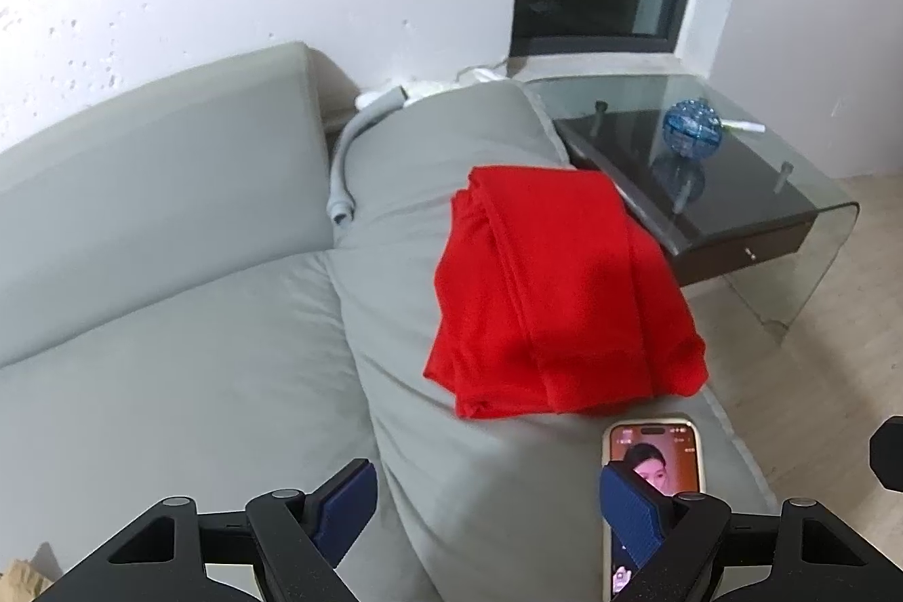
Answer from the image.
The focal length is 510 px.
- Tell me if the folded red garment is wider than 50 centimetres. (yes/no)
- no
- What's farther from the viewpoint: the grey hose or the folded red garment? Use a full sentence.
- Depth comparison of the grey hose and the folded red garment: the farther is the grey hose.
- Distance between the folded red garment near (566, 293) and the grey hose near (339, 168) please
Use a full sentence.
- The folded red garment and the grey hose are 38.2 centimetres apart.
